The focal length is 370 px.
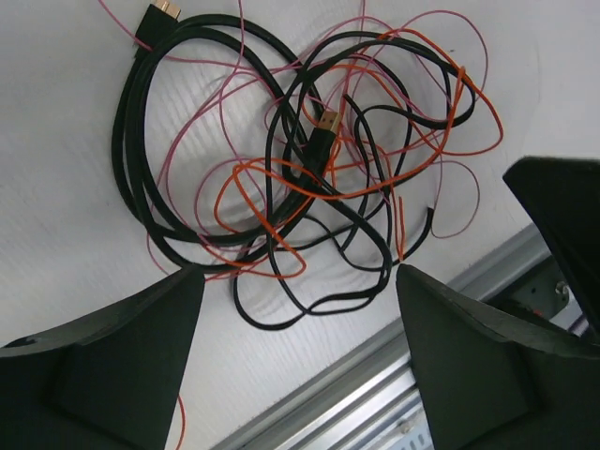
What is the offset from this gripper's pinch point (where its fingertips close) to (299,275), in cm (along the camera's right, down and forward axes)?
(0.0, 1.5, 11.9)

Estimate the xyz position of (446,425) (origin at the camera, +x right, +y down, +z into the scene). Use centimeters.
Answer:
(3.9, 5.2, 9.8)

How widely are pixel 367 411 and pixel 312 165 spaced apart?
237 mm

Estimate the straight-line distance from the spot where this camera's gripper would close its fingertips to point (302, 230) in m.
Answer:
0.111

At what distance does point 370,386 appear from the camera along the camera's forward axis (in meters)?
0.329

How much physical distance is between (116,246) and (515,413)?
210 mm

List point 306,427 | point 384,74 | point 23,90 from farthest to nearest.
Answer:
point 306,427, point 384,74, point 23,90

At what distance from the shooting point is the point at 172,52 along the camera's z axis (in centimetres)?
19.8

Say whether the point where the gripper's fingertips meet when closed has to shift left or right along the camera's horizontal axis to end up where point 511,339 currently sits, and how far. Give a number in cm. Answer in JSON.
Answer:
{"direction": "right", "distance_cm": 4.4}

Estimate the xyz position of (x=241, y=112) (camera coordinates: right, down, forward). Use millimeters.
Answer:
(-37, -71, 221)

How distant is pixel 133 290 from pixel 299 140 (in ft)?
0.458

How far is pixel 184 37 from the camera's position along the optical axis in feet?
0.632

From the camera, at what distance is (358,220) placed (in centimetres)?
23.6

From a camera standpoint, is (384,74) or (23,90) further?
(384,74)

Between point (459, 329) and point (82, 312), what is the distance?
213mm

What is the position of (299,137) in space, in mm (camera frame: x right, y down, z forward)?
(-2, -60, 236)

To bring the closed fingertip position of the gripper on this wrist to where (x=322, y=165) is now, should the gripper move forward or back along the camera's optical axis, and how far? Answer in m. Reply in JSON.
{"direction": "forward", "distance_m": 0.079}

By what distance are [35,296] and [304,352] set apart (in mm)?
183

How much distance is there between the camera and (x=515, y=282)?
1.158 feet

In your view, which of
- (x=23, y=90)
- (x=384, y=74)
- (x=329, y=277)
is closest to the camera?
(x=23, y=90)

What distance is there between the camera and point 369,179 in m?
0.258

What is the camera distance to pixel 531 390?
0.061 m

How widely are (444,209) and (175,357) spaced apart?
0.255 m

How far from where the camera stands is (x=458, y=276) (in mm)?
336

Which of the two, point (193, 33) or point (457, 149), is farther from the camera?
point (457, 149)

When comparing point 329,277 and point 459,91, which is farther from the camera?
point 329,277

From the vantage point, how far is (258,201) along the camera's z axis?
24.0 cm
